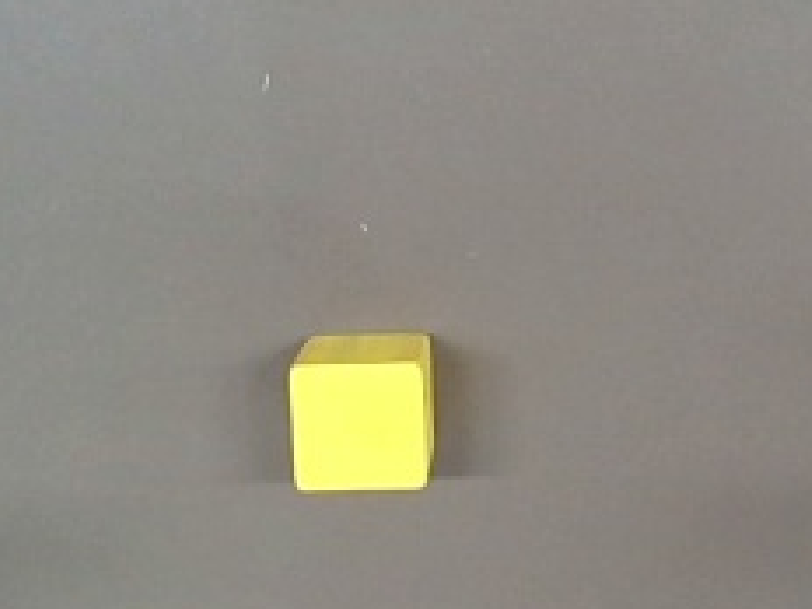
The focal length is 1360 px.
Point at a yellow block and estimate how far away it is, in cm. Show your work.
Position in the image: (358, 383)
Opposite edges: (292, 411), (432, 411)
Size in the image = 432 − 292 = 140 px
Real size ≈ 5.2 cm
Depth = focal length × real size ÷ size in the image = 1360 × 5.2 ÷ 140 = 50.5 cm
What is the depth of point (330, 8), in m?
0.517
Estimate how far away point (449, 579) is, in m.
0.571
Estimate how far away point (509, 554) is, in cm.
56.9
